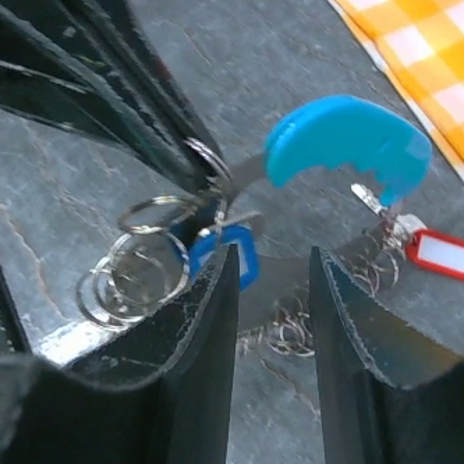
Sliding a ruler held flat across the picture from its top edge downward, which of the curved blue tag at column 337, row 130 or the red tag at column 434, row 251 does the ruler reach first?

the curved blue tag

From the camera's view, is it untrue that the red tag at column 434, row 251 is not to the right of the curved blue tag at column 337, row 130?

yes

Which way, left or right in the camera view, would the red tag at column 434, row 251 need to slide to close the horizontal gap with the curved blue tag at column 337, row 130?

left

